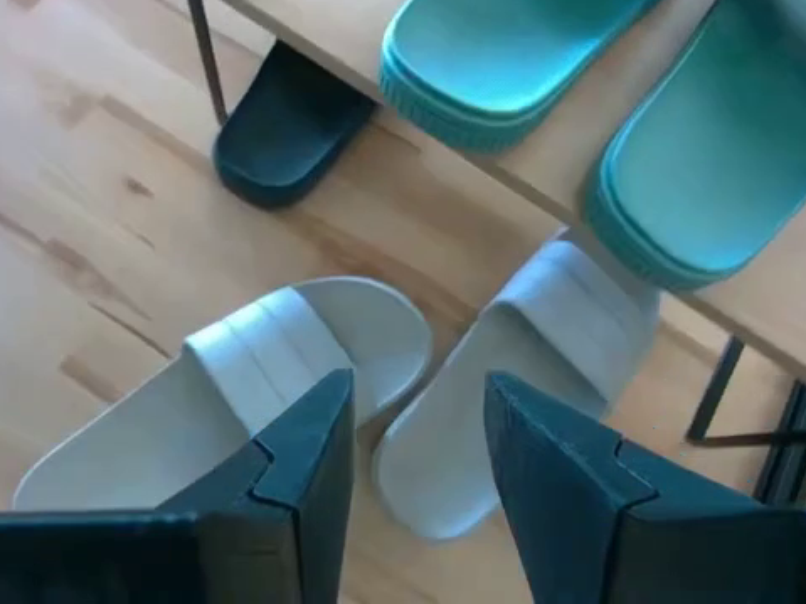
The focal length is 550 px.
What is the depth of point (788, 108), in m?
0.26
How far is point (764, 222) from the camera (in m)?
0.24
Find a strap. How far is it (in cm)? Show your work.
Position in the image: (594, 320)
Endpoints: (525, 265), (644, 354)
Span in the image = √((644 − 525)² + (354 − 265)²) = 149 px
Physical span ≈ 9.3 cm
Depth = focal length × physical span ÷ span in the image = 550 × 9.3 ÷ 149 = 34.3 cm
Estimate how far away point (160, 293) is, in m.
0.37
